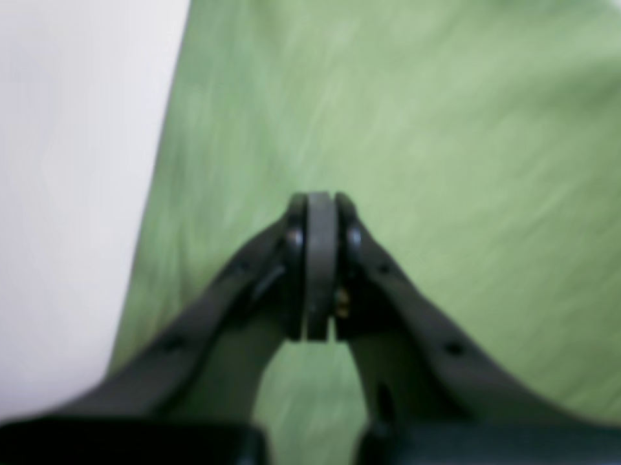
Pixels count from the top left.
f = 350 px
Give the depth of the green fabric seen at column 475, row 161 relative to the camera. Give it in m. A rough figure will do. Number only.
0.20
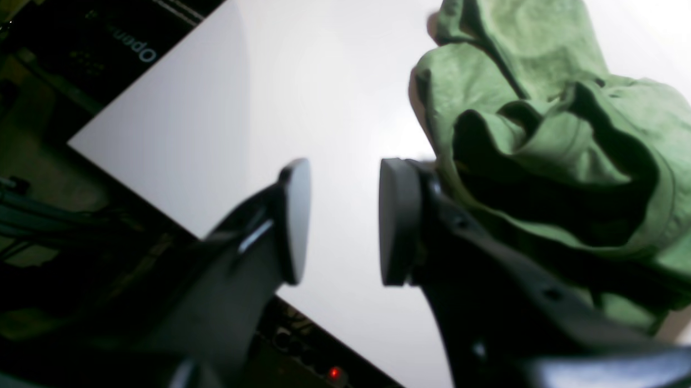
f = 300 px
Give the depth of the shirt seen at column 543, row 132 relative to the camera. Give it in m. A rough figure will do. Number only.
0.17
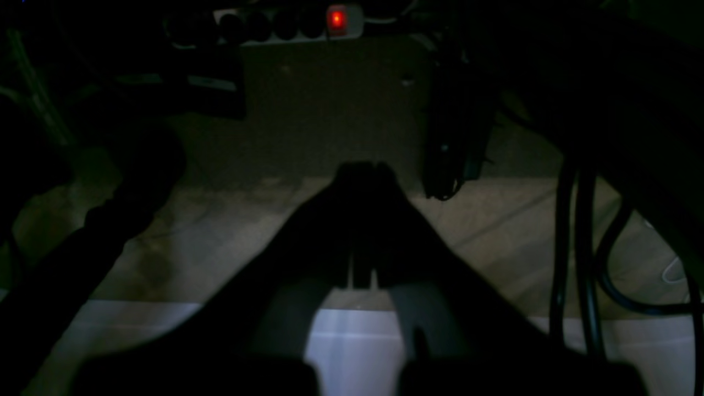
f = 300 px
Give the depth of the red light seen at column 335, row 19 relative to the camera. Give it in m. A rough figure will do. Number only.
0.44
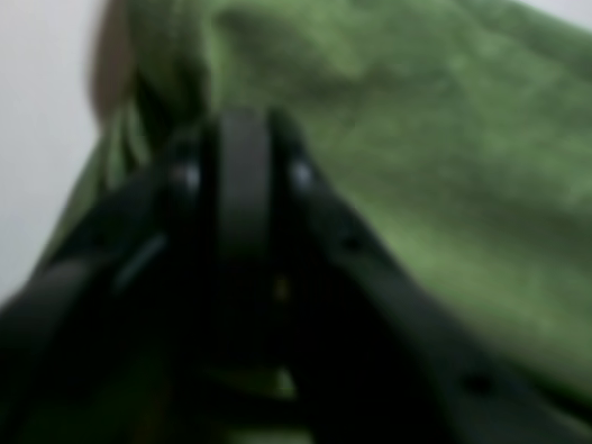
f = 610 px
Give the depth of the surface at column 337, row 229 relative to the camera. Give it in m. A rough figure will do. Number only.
0.09
